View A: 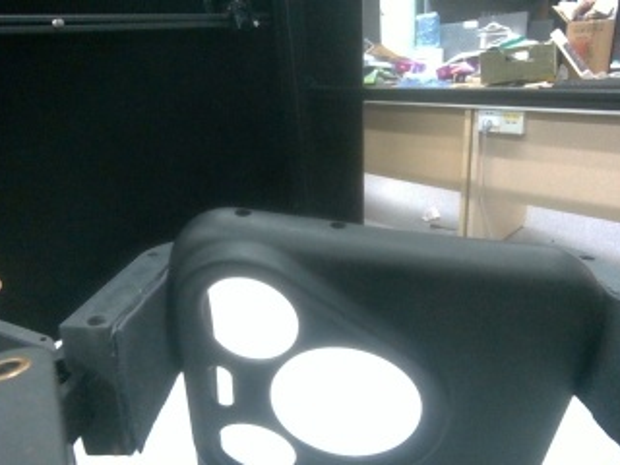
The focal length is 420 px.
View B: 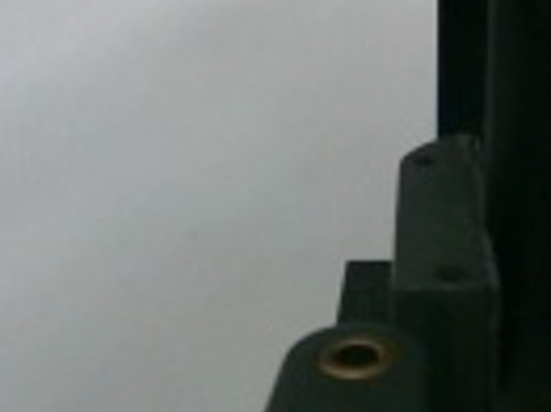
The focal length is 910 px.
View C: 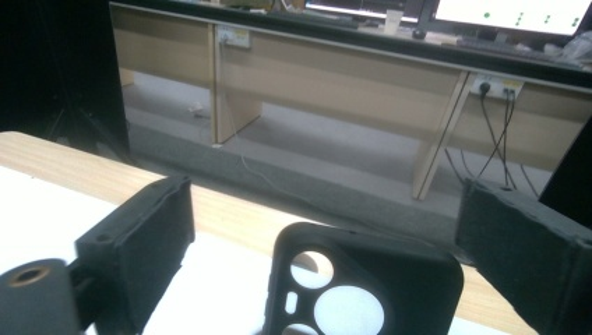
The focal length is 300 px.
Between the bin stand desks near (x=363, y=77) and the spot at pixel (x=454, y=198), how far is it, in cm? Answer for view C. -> 85 cm
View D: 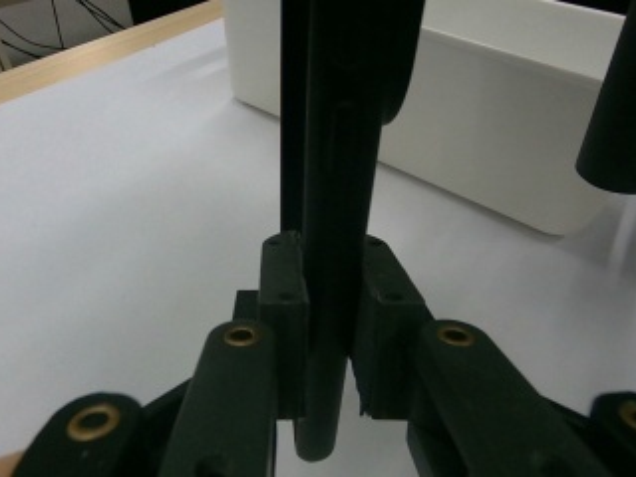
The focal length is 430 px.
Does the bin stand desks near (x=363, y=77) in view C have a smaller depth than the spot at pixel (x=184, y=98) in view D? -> Nope
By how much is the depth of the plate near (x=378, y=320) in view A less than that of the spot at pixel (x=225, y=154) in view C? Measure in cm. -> 169 cm
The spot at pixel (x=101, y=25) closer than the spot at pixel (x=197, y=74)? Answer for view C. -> Yep
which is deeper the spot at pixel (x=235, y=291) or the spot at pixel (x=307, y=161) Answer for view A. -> The spot at pixel (x=307, y=161)
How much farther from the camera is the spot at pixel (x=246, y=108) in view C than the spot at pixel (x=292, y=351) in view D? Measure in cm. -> 189 cm
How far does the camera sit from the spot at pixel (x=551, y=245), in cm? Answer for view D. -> 27 cm
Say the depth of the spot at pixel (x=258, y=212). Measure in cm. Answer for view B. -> 23 cm
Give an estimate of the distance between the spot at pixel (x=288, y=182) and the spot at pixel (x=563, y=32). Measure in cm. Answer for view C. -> 145 cm
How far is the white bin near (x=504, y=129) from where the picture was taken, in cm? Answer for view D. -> 24 cm
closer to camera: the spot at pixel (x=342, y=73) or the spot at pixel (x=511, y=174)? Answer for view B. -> The spot at pixel (x=511, y=174)
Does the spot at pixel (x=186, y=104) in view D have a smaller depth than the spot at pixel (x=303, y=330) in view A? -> Nope
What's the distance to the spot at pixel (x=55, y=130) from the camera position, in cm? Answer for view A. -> 109 cm
